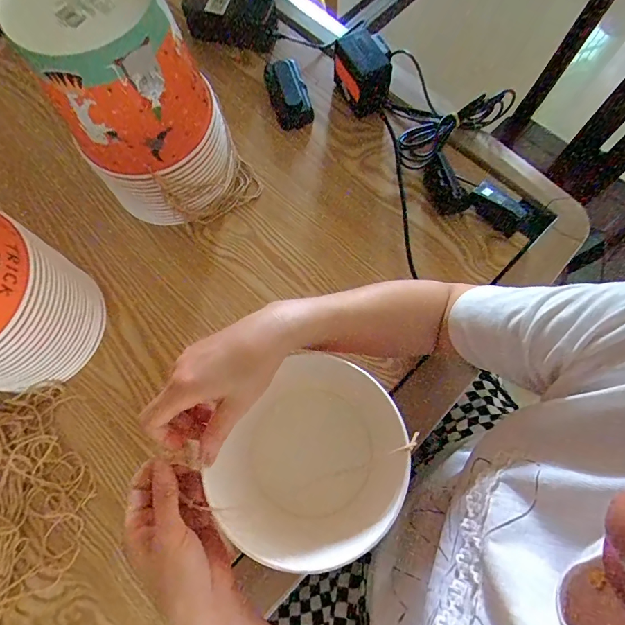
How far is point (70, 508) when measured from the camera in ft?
1.427

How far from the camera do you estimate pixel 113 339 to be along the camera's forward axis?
49.5 cm

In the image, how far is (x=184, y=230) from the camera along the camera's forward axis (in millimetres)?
540

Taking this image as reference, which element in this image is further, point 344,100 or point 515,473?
point 344,100

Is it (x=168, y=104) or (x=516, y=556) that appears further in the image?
(x=168, y=104)

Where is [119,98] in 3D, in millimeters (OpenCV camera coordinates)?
(-170, -188, 364)

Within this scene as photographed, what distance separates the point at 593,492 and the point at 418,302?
0.661 feet

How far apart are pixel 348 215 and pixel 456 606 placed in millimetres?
423

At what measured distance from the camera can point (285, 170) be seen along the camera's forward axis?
1.848 feet

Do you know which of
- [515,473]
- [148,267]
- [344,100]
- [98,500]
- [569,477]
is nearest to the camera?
[569,477]

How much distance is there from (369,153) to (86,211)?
38.9 cm

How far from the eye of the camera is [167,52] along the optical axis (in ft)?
1.214

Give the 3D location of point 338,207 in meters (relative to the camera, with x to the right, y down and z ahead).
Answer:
(0.034, -0.139, 0.548)

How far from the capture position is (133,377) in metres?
0.481

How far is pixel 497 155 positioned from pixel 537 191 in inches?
3.05

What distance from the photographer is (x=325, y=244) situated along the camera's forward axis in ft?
1.744

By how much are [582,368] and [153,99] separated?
41.6 cm

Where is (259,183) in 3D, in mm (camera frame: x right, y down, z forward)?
(-71, -174, 555)

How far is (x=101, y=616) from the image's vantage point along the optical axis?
1.347ft

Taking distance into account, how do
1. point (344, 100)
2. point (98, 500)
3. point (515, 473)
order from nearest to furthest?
point (515, 473) < point (98, 500) < point (344, 100)

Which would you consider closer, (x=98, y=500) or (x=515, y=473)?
(x=515, y=473)

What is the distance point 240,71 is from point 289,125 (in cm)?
13.1

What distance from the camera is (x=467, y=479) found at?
389 mm
